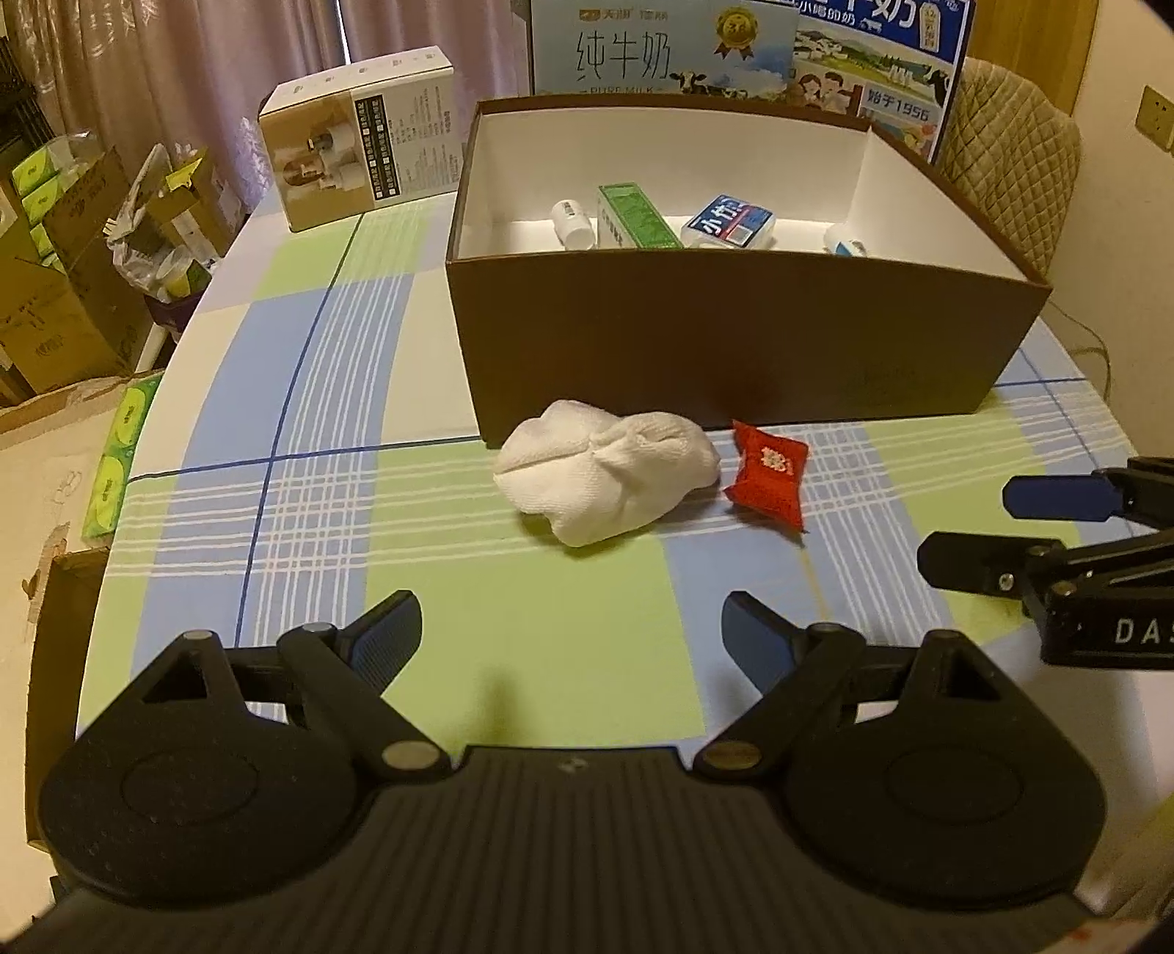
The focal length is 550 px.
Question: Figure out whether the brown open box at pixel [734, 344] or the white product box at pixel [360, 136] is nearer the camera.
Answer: the brown open box

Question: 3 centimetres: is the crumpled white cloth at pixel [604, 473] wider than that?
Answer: yes

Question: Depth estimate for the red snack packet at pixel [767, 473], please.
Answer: 25.9 centimetres

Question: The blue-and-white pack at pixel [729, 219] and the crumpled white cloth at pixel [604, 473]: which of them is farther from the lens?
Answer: the blue-and-white pack

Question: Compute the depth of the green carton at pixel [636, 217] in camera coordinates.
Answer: 33.9 centimetres

